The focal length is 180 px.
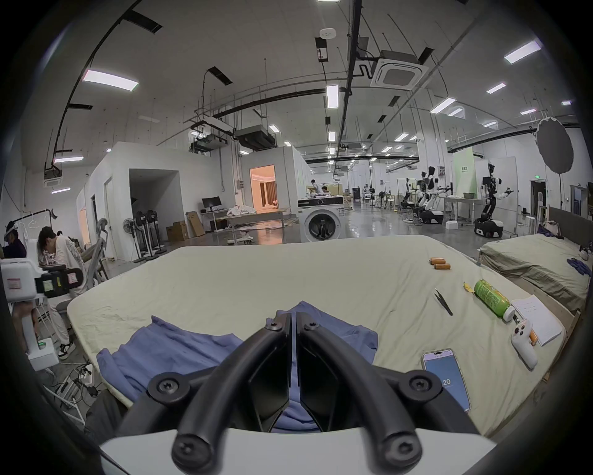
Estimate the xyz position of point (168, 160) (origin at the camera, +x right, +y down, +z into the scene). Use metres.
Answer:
(-4.085, -2.472, 4.253)

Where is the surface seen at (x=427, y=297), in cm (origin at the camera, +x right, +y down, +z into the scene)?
(38.8, 17.7, 40.9)

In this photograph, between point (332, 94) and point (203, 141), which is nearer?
point (332, 94)

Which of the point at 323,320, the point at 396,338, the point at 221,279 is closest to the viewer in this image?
the point at 396,338

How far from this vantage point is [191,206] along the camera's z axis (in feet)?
17.701

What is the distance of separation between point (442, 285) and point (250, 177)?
25.406ft

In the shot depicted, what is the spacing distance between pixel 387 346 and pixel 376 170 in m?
9.092

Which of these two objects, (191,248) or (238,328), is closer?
(238,328)

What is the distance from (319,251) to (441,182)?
7195 mm

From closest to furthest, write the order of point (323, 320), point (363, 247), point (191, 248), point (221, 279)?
point (323, 320) → point (221, 279) → point (363, 247) → point (191, 248)

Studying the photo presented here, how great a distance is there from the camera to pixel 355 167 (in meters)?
8.032

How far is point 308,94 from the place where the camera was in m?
3.766

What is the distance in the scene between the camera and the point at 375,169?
25.448ft

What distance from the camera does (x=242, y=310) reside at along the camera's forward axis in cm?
48.8

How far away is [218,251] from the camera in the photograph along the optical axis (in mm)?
1158

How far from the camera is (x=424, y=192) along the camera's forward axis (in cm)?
462.6

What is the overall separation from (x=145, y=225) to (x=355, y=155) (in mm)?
9140

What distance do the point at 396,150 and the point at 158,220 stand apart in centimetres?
1139.9

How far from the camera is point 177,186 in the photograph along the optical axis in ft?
15.975

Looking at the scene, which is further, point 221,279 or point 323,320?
point 221,279

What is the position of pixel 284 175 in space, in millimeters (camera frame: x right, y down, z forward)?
(-490, -2573, 6989)

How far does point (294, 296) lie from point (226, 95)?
766.5 centimetres

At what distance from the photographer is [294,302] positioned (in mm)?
512
